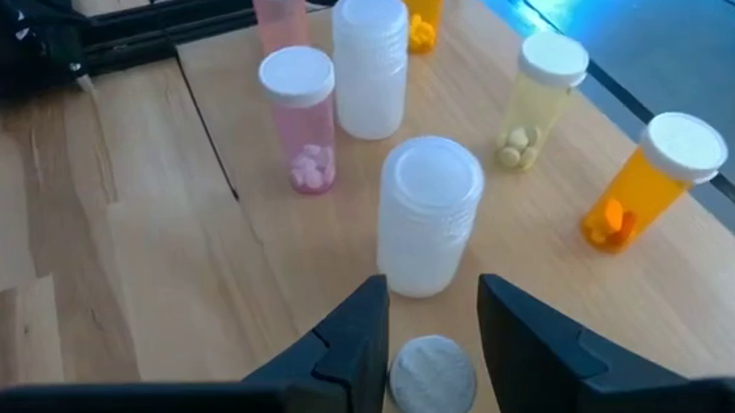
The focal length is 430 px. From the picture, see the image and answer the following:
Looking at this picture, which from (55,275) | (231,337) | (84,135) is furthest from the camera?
(84,135)

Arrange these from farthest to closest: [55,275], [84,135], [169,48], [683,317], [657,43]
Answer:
1. [657,43]
2. [169,48]
3. [84,135]
4. [55,275]
5. [683,317]

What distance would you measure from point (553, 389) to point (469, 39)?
0.818 ft

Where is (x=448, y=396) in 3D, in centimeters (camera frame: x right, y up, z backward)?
(1.7, -4.0, -8.8)

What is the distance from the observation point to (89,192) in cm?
38.3

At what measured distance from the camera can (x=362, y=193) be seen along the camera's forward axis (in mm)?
204

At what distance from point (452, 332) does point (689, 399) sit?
13.3 centimetres

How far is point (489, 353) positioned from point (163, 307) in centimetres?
29.6

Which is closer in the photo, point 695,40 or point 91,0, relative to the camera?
point 91,0

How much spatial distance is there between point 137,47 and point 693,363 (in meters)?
0.54

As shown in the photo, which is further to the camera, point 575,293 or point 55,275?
point 55,275

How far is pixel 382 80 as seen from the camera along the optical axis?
0.19 metres

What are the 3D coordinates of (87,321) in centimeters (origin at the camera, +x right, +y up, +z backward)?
(-20.0, -8.3, -31.9)

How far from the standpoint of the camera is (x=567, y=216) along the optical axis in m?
0.20

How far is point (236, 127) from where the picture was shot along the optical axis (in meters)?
0.22

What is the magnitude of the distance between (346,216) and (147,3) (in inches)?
19.34

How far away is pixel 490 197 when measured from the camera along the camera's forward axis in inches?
8.07

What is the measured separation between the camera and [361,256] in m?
0.18

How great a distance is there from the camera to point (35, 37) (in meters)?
0.43

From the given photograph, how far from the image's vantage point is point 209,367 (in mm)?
301

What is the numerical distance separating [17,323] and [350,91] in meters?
0.30

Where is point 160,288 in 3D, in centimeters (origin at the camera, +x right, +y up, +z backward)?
(-15.5, -6.2, -33.4)

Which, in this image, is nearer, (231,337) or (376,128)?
(376,128)
